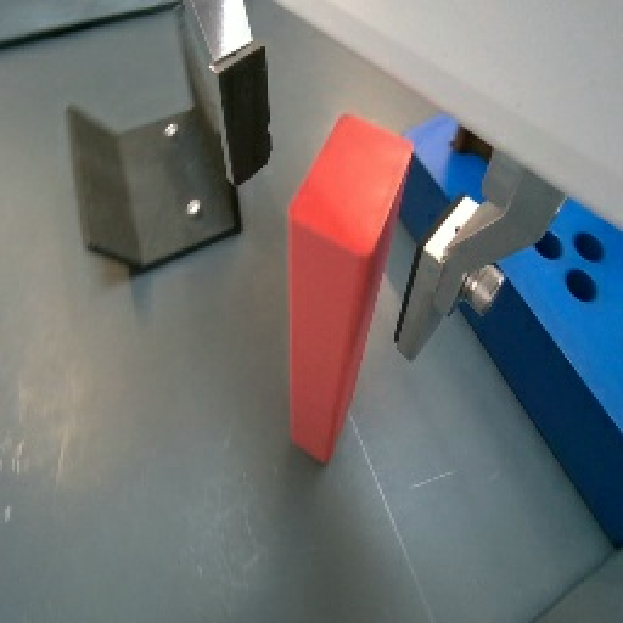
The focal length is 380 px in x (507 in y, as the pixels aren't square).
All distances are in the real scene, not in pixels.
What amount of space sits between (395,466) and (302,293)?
0.14 metres

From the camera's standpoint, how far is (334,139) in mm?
119

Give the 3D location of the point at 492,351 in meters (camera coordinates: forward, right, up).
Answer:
(0.255, 0.127, -0.020)

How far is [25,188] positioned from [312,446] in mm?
289

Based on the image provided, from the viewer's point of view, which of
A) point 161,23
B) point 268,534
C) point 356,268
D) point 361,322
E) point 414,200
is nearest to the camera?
point 356,268

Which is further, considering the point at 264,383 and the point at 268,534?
the point at 264,383

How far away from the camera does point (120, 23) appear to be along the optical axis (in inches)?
16.44

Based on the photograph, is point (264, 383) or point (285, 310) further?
point (285, 310)

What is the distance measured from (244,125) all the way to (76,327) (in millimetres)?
180

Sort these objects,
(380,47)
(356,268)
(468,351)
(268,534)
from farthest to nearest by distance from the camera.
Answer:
(468,351) > (268,534) > (356,268) > (380,47)

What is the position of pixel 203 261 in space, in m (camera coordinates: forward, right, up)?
(0.286, -0.076, 0.028)

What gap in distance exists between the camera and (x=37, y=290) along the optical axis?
10.73 inches

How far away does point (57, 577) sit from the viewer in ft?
0.66

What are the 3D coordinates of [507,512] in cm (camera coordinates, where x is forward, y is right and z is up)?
(21.8, 11.8, -8.7)

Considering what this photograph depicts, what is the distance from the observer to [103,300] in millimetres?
271

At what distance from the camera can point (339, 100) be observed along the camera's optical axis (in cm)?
36.8

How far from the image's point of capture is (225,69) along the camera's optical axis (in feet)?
0.47

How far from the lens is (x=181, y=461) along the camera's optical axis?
22.6 cm

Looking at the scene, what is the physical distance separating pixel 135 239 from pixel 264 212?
0.325 feet

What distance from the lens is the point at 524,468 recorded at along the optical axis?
0.750 feet

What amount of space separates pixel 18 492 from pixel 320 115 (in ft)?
1.04

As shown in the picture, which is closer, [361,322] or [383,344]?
[361,322]

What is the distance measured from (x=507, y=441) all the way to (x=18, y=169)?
0.41 metres
